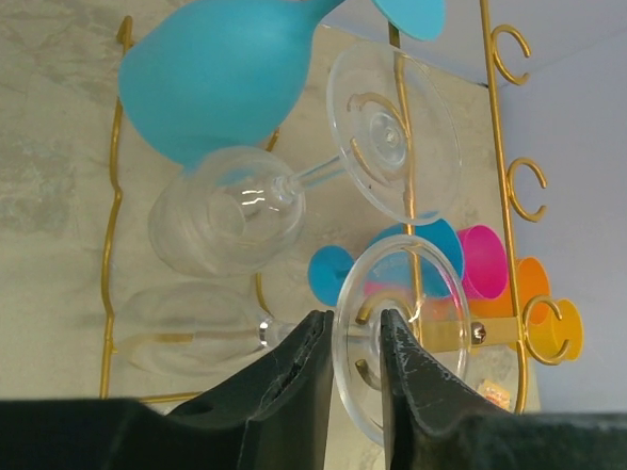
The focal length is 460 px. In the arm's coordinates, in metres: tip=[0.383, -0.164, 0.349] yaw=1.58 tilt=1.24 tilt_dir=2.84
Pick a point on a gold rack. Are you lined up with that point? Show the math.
Gold rack: at (503, 328)
Going straight down, the gripper lands at: (106, 355)
Gap right in the picture ≈ 0.096 m
Gap up in the picture ≈ 0.005 m
Picture right, in the arm's axes = (cos(yaw), sin(yaw)) = (cos(1.58), sin(1.58)) = (-0.009, 1.000)
Picture up, in the arm's axes = (-sin(yaw), cos(yaw)) = (-1.000, -0.009)
Move = gap right · picture right + gap up · picture up = 0.096 · (-0.009, 1.000) + 0.005 · (-1.000, -0.009) = (-0.006, 0.096) m
Target = tip + move = (0.383, -0.164) + (-0.006, 0.096) = (0.377, -0.068) m
Length of the move = √((-0.006)² + 0.096²) = 0.096 m
Lined up (within 0.02 m)? 0.096 ≥ 0.02, so no
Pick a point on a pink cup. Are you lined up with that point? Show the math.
Pink cup: at (478, 238)
Going straight down, the gripper lands at: (106, 355)
Gap right in the picture ≈ 0.322 m
Gap up in the picture ≈ 0.136 m
Picture right, in the arm's axes = (cos(yaw), sin(yaw)) = (cos(1.58), sin(1.58)) = (-0.009, 1.000)
Picture up, in the arm's axes = (-sin(yaw), cos(yaw)) = (-1.000, -0.009)
Move = gap right · picture right + gap up · picture up = 0.322 · (-0.009, 1.000) + 0.136 · (-1.000, -0.009) = (-0.139, 0.321) m
Target = tip + move = (0.383, -0.164) + (-0.139, 0.321) = (0.244, 0.157) m
Length of the move = √((-0.139)² + 0.321²) = 0.350 m
Lined up (within 0.02 m)? 0.350 ≥ 0.02, so no
